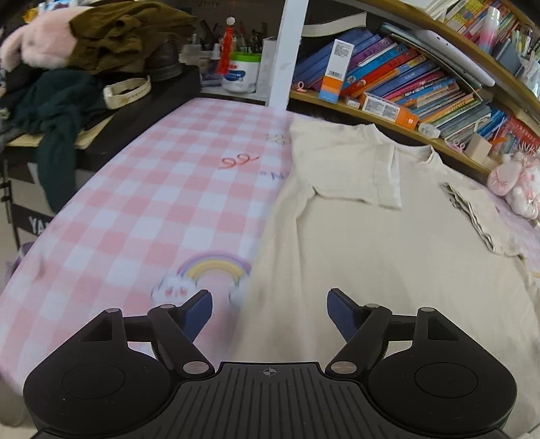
Looking at this photo, what's the depth of the spot at column 231, row 265, in meters?
0.209
Which sits further from the lens, the spot at column 329, row 333 or the spot at column 222, row 243?
spot at column 222, row 243
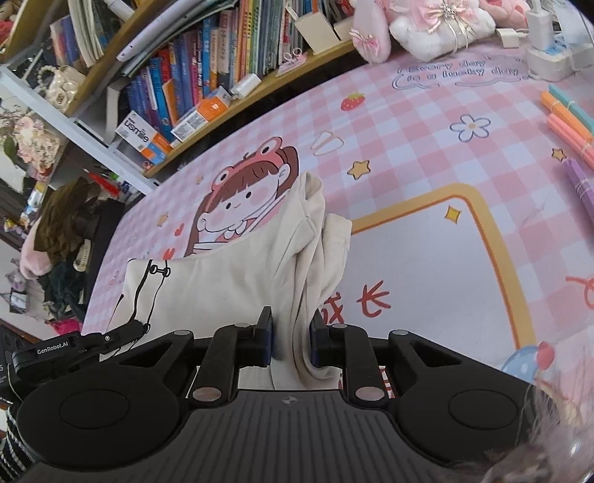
Looking at this photo, what's the depth of the spot at column 418, row 368, in meters?
0.063
Which sits further from the lens, the spot at column 455, row 436 or the spot at column 283, row 44?
spot at column 283, row 44
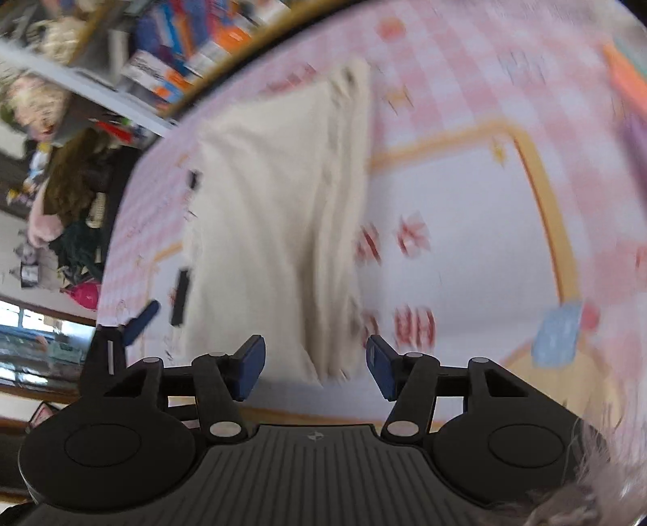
Looking at this photo, what's the depth of the spot at column 157, row 362, in meters?
0.081
Which sits further from the lens, the spot at column 470, row 60 or the spot at column 165, row 229?
spot at column 165, row 229
